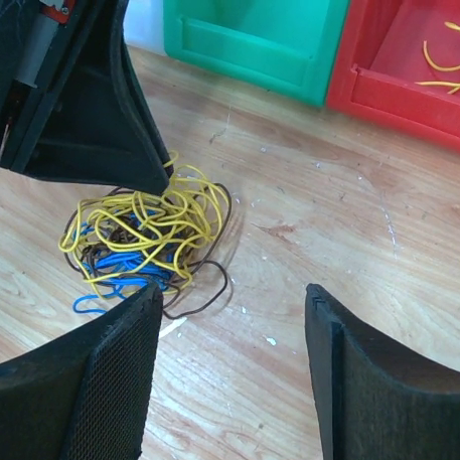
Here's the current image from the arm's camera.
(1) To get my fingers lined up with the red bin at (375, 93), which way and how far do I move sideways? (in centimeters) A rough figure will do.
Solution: 8 cm right
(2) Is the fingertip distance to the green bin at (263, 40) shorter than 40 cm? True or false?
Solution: True
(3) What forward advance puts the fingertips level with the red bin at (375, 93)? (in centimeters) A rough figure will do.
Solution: Roughly 15 cm
